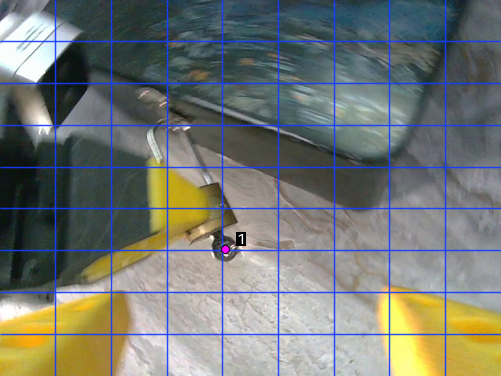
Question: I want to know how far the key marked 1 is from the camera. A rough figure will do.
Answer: The key marked 1 sits about 17cm away.

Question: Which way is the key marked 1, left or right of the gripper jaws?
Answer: Going by the photo, left.

